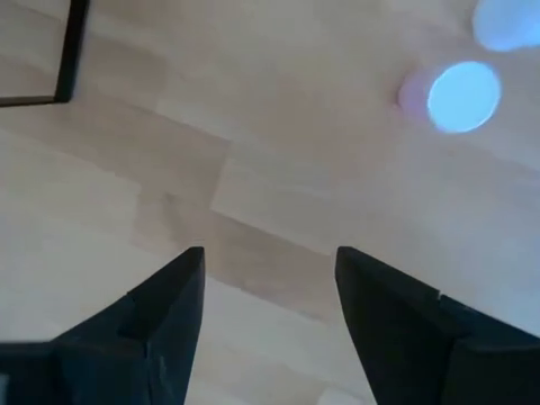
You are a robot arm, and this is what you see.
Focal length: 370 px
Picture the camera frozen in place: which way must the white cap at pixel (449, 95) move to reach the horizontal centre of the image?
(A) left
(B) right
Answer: (A)
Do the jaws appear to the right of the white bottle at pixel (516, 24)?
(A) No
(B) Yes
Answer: (A)
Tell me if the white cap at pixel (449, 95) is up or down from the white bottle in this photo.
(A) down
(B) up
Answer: (A)
